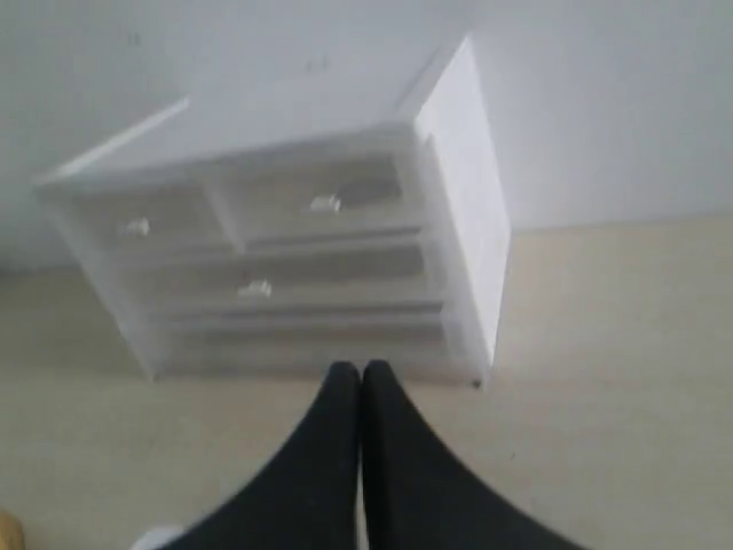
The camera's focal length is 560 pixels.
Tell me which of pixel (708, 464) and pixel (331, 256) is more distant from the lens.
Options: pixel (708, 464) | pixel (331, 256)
pixel (331, 256)

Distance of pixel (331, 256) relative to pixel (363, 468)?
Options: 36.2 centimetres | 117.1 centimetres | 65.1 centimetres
36.2 centimetres

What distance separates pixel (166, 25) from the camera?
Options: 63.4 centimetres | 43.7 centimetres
63.4 centimetres

